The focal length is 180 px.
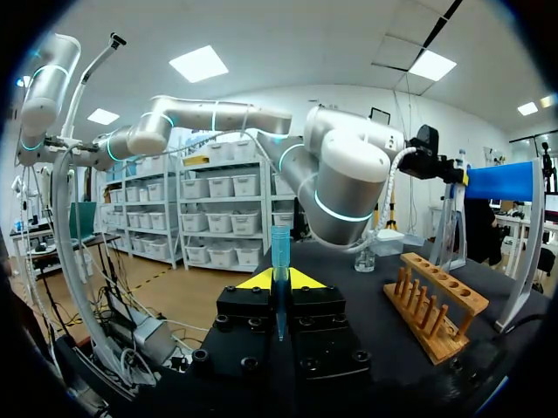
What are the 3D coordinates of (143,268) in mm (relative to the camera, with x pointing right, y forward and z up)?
(-1991, 2073, -891)

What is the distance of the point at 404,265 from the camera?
0.429 m

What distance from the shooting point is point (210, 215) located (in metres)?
2.062

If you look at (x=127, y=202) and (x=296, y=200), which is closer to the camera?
(x=296, y=200)

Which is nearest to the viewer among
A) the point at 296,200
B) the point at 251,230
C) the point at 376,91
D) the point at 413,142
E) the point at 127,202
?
the point at 413,142

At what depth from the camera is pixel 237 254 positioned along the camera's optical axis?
6.907 ft

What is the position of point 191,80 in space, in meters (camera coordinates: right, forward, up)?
(-1.216, 1.871, 1.750)

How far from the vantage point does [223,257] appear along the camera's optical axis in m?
2.060

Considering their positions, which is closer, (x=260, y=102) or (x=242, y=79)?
(x=242, y=79)

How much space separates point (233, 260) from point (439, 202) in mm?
2754

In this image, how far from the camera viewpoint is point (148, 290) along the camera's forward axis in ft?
4.994

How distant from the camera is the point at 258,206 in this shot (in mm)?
2361

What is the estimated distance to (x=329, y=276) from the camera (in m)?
0.452

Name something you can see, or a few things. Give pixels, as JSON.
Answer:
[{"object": "test tube", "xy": [280, 248]}, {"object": "glass beaker", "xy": [366, 258]}]

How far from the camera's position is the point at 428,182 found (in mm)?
2130

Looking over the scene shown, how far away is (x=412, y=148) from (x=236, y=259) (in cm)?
219.7

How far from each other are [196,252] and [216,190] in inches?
32.47

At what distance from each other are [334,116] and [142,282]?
97.38 inches
